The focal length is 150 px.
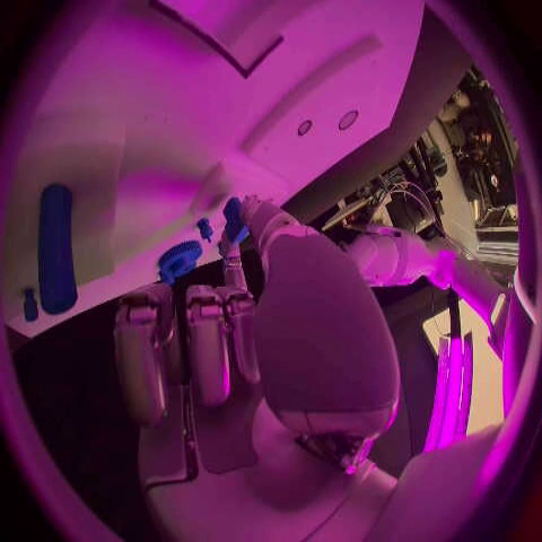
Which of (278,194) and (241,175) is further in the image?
(278,194)

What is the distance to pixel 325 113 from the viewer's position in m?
0.088

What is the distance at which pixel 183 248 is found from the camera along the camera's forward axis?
17.1 centimetres

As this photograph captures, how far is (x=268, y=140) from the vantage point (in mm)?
94

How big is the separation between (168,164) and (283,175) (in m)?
0.118

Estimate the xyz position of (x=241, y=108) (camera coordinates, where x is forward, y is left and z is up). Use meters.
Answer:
(0.066, 0.014, 0.072)

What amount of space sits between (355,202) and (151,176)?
158.2 centimetres

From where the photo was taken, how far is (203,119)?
0.060 meters

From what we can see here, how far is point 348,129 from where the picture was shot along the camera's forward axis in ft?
0.385

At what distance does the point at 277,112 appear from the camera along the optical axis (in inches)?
3.01

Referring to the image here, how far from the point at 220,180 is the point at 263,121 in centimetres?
5.0

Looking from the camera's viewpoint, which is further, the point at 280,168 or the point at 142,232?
the point at 280,168

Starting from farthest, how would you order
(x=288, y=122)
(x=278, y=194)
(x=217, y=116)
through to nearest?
(x=278, y=194) → (x=288, y=122) → (x=217, y=116)

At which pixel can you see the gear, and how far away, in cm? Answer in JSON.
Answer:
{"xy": [180, 260], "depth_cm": 18.4}

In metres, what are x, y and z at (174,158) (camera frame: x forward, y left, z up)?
(0.071, 0.054, 0.052)

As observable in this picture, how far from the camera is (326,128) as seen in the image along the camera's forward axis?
10.6cm

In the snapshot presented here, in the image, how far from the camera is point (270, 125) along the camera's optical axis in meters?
0.083

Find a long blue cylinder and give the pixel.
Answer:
[54, 250]

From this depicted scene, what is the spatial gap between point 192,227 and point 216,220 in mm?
29
